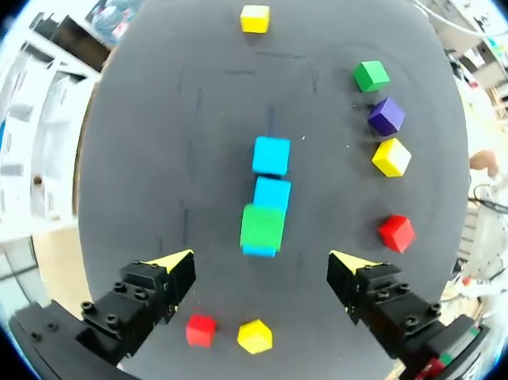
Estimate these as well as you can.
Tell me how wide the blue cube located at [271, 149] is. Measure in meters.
0.03m.
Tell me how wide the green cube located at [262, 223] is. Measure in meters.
0.03m.
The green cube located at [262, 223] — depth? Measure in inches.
5in.
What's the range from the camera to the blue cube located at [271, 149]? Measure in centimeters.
16cm.
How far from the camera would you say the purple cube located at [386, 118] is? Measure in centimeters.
16cm.
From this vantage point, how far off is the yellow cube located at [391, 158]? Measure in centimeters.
16cm.
